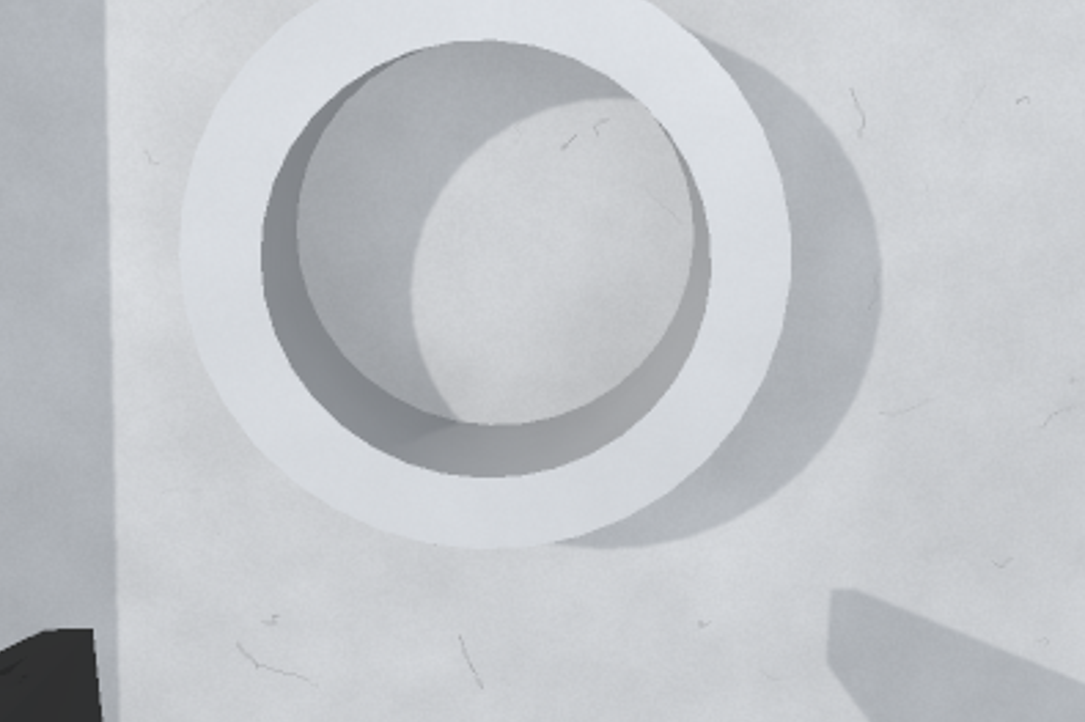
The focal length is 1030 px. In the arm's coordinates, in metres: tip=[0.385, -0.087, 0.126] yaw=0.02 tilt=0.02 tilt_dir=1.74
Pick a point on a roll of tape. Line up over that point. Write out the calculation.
Roll of tape: at (399, 440)
Spot straight below the gripper: (613, 345)
Error right in the picture ≈ -0.039 m
Error up in the picture ≈ -0.011 m
Picture right, in the arm's axes = (cos(yaw), sin(yaw)) = (cos(0.02), sin(0.02)) = (1.000, 0.020)
Picture up, in the arm's axes = (-sin(yaw), cos(yaw)) = (-0.020, 1.000)
Move = error right * picture right + error up * picture up = -0.039 * (1.000, 0.020) + (-0.011) * (-0.020, 1.000) = (-0.039, -0.012) m
Target = tip + move = (0.385, -0.087) + (-0.039, -0.012) = (0.346, -0.099) m
Distance to move = sqrt((-0.039)^2 + (-0.012)^2) = 0.041 m
Lined up to begin with (within 0.02 m)? 0.041 >= 0.02, so no
